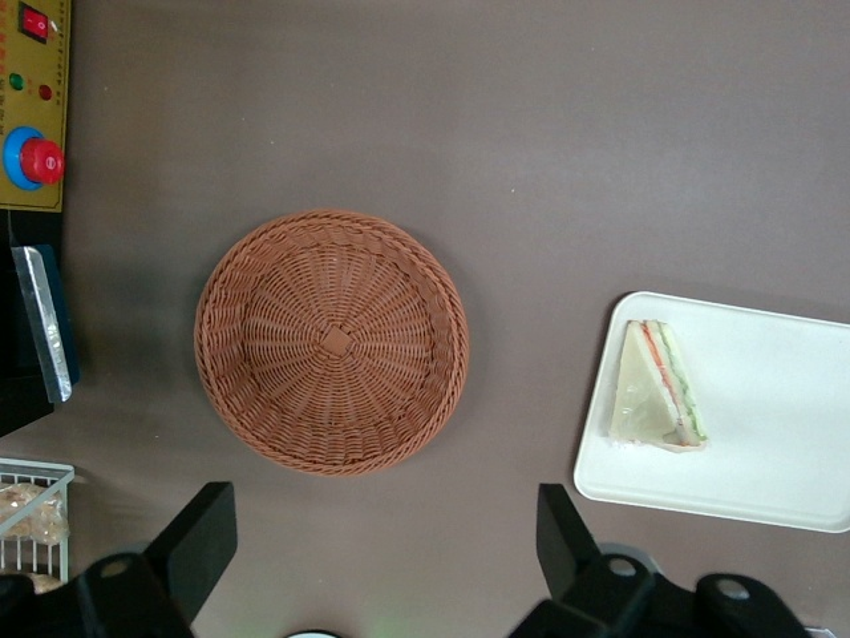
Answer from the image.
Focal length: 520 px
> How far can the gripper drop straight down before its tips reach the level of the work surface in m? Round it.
0.44
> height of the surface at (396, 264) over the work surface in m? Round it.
0.02
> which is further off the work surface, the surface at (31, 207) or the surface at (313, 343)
surface at (31, 207)
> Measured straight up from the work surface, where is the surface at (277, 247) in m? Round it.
0.03
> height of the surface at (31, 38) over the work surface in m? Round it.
0.06
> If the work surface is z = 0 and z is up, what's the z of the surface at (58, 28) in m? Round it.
0.02
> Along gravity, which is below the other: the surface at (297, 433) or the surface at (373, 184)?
surface at (373, 184)
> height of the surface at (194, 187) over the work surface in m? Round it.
0.00
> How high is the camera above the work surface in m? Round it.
0.59
